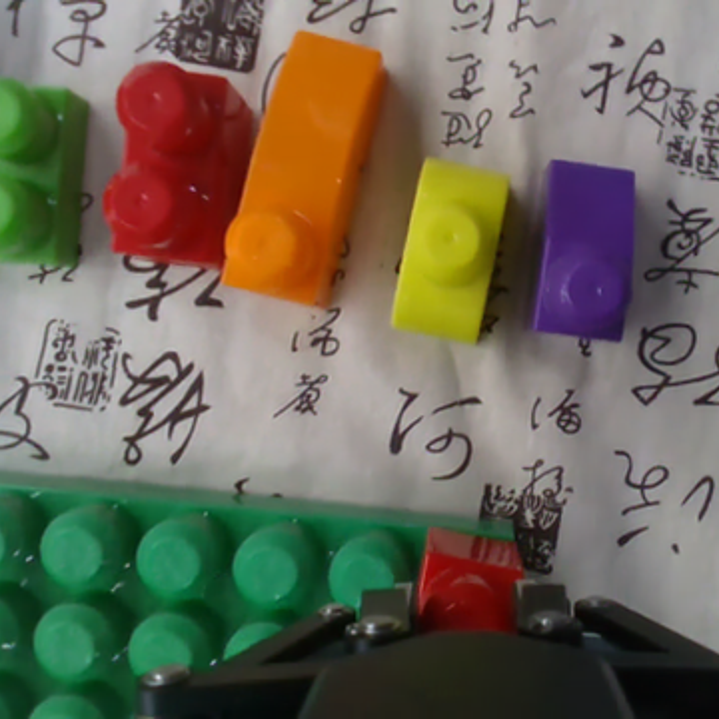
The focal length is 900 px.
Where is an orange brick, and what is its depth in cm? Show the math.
Location: (284, 238)
Edge pixels: (253, 154), (357, 183)
Apparent span = sqrt((357 - 253)**2 + (183 - 154)**2) = 108 px
Physical span ~ 3.6 cm
Distance from the camera = focal length * physical span / apparent span = 900 * 3.6 / 108 = 30.0 cm
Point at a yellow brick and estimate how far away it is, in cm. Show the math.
Location: (462, 192)
Edge pixels: (432, 334), (468, 166)
Apparent span = sqrt((468 - 432)**2 + (334 - 166)**2) = 172 px
Physical span ~ 5.9 cm
Distance from the camera = focal length * physical span / apparent span = 900 * 5.9 / 172 = 30.9 cm
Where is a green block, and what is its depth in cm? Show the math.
Location: (22, 122)
Edge pixels: (12, 262), (25, 87)
Apparent span = sqrt((25 - 12)**2 + (262 - 87)**2) = 175 px
Physical span ~ 5.9 cm
Distance from the camera = focal length * physical span / apparent span = 900 * 5.9 / 175 = 30.3 cm
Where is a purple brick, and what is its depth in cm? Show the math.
Location: (586, 266)
Edge pixels: (544, 246), (631, 254)
Apparent span = sqrt((631 - 544)**2 + (254 - 246)**2) = 87 px
Physical span ~ 3.0 cm
Distance from the camera = focal length * physical span / apparent span = 900 * 3.0 / 87 = 31.0 cm
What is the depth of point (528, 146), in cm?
34.0
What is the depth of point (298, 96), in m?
0.31
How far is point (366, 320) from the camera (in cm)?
33.8
